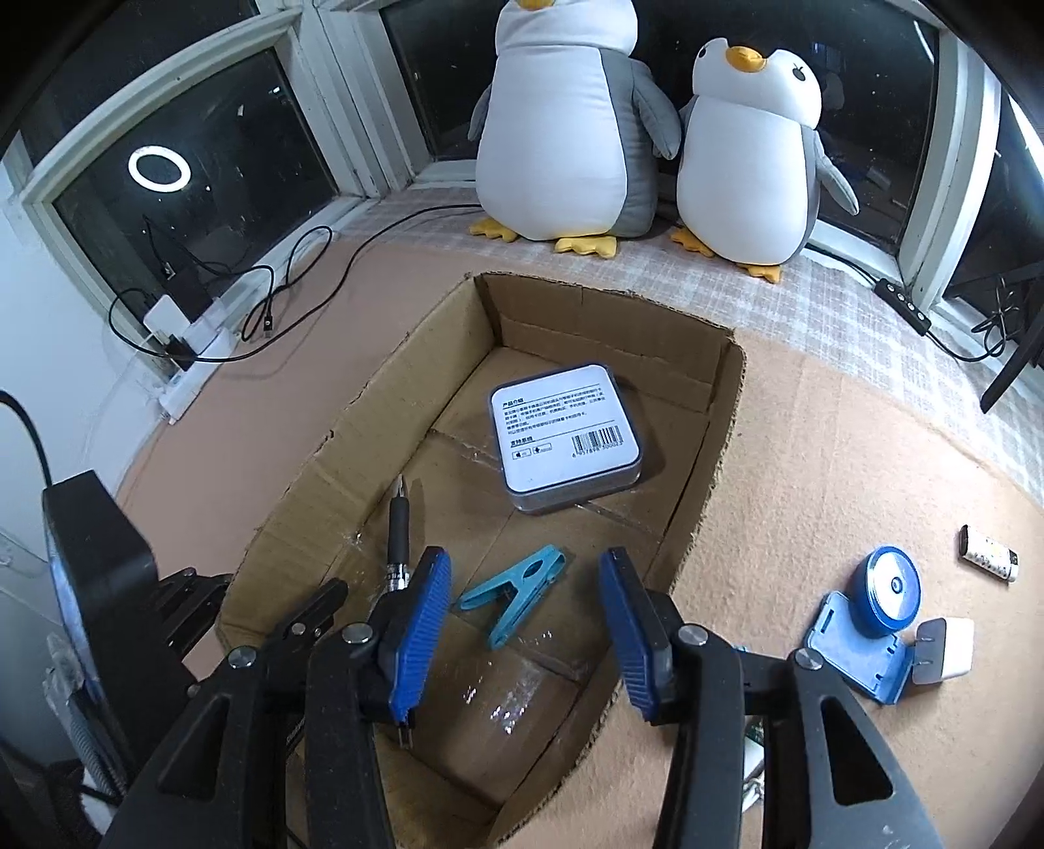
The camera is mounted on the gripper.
- If the blue clothes clip stays put and the power strip is nudged so they separate, which way is the power strip nudged, left or right, as the camera sees it?
= left
- Along the image's horizontal, which way should someone push the blue clothes clip to move it toward the power strip, right or left?
= left
